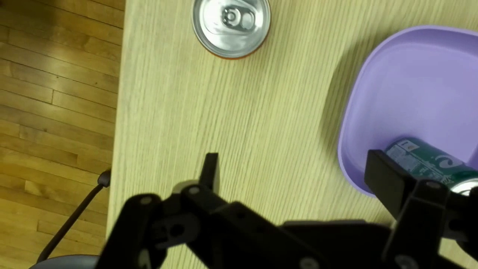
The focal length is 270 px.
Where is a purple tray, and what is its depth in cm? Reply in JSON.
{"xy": [429, 89], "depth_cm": 29.8}
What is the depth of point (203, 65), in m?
0.297
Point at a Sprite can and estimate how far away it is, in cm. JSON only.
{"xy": [429, 158], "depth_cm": 25.2}
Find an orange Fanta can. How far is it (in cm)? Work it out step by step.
Location: (231, 27)
Opposite edges: (194, 29), (268, 29)
Apparent span = 268 - 194 = 74 px
Real span ≈ 5.3 cm
Distance = focal length · real span / apparent span = 270 · 5.3 / 74 = 19.3 cm
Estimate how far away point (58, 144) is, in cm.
110.0
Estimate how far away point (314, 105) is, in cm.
30.7
